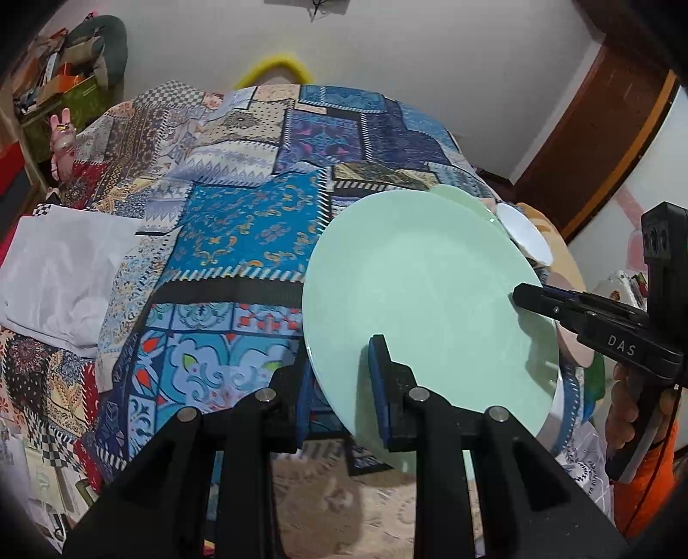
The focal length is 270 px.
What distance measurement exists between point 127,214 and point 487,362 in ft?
1.83

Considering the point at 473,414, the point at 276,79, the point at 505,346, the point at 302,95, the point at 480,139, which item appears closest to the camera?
the point at 473,414

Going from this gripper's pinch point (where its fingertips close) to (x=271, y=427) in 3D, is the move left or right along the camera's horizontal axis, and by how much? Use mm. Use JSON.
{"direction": "left", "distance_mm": 21}

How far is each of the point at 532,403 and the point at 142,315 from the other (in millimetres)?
336

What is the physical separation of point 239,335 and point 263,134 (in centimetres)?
43.8

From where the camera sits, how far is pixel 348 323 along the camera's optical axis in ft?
0.39

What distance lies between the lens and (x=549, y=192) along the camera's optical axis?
1.55m

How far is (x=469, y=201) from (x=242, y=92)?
67.6cm

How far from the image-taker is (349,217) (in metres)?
0.14

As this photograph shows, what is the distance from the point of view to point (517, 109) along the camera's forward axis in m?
1.34

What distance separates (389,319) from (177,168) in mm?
443

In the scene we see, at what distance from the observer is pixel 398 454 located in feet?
0.30

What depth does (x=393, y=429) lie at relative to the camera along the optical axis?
6.8 cm

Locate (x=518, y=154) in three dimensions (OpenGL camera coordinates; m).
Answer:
(1.497, 1.067, -1.731)

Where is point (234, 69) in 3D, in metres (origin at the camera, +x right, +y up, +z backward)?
(-0.549, 1.047, -0.928)

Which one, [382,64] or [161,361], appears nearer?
[161,361]

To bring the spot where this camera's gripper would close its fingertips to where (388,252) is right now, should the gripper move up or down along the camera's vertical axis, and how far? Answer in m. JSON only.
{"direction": "up", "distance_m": 0.049}

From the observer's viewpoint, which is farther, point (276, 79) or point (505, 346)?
point (276, 79)

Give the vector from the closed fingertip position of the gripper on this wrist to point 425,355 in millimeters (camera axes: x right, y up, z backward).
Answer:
(43, -6, 0)

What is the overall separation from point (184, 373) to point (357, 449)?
0.15 meters

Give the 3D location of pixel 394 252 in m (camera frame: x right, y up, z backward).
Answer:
(0.028, 0.015, -0.149)

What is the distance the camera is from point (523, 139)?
5.209 feet

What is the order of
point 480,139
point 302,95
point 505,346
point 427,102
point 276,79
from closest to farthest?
point 505,346 → point 302,95 → point 276,79 → point 427,102 → point 480,139

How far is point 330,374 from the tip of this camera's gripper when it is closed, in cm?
3.0

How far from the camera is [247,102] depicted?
545mm

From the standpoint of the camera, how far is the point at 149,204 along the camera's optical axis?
351 millimetres

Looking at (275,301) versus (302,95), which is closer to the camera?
(275,301)
